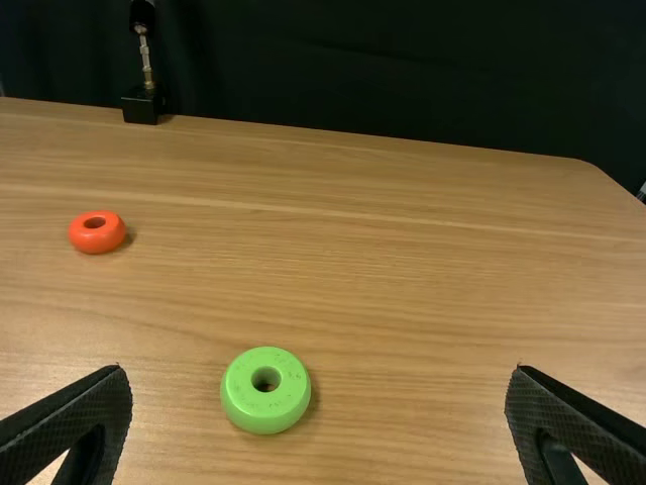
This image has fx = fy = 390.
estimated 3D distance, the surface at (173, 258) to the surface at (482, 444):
10.5 inches
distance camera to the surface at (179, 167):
18.1 inches
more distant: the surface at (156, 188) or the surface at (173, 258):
The surface at (156, 188)
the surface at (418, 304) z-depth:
12.7 inches
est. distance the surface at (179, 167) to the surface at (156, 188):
2.0 inches
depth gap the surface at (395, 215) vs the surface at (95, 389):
13.6 inches
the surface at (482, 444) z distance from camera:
9.2 inches
